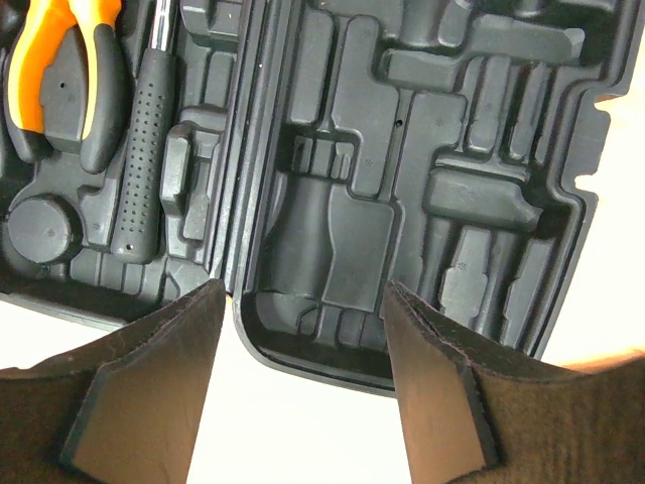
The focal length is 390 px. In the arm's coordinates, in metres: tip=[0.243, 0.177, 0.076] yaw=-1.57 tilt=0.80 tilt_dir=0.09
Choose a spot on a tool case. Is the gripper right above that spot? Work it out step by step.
Tool case: at (423, 151)
Spot straight below the gripper: (315, 271)
Gap right in the picture ~ 0.050 m
Gap up in the picture ~ 0.057 m
Picture right, in the arm's axes = (cos(yaw), sin(yaw)) = (cos(-1.57), sin(-1.57)) = (0.001, -1.000)
Picture up, in the arm's axes = (-sin(yaw), cos(yaw)) = (1.000, 0.001)
Move = gap right * picture right + gap up * picture up = 0.050 * (0.001, -1.000) + 0.057 * (1.000, 0.001) = (0.057, -0.050) m
Target = tip + move = (0.243, 0.177) + (0.057, -0.050) = (0.300, 0.127) m
Distance to move = sqrt(0.057**2 + (-0.050)**2) = 0.076 m
Lined up (within 0.02 m)? 0.076 >= 0.02, so no
